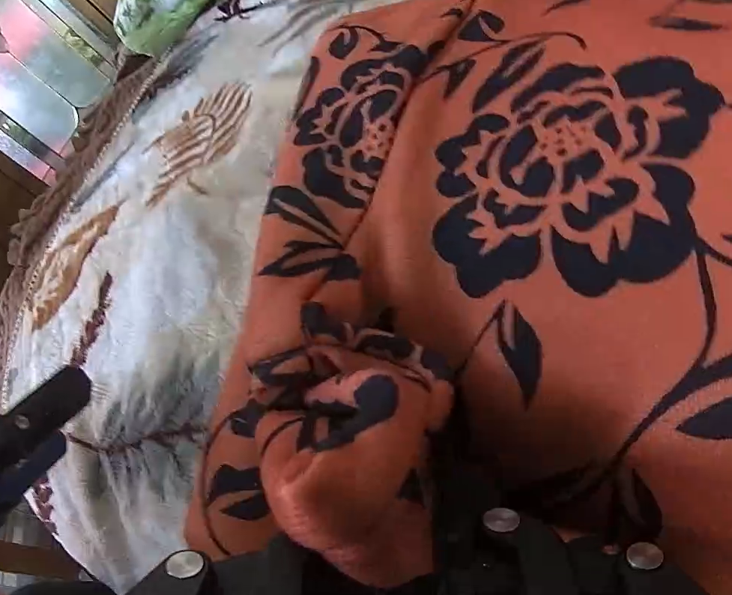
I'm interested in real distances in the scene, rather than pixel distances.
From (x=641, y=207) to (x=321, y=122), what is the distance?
11.2cm

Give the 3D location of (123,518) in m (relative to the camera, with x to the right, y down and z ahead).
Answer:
(-0.129, 0.113, 0.196)

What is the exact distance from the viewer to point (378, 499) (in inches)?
2.74

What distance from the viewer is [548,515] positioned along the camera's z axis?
91 millimetres

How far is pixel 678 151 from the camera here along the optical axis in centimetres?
8.9

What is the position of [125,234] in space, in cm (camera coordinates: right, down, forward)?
(-18.3, -4.8, 31.2)

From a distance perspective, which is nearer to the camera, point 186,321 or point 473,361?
point 473,361

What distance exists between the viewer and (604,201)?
9.7 centimetres

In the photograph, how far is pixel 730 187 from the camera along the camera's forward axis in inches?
3.07

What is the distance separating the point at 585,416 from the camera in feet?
0.286

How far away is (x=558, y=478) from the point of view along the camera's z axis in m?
0.090

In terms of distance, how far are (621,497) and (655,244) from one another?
0.056 meters

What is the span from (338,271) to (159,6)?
1.799 feet

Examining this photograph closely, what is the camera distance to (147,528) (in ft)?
0.605

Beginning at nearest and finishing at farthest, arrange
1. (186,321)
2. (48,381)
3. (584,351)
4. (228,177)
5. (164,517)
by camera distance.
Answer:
(584,351), (48,381), (164,517), (186,321), (228,177)

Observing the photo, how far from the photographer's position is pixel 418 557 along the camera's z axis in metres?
0.070

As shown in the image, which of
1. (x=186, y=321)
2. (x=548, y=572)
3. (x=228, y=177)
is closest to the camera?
(x=548, y=572)

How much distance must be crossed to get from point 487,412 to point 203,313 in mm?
158

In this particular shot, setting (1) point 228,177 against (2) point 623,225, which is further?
(1) point 228,177

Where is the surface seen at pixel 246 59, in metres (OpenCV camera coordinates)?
(-0.114, -0.217, 0.373)

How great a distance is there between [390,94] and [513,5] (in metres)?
0.065

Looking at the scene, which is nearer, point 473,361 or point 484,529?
point 484,529

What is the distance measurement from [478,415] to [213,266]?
167mm
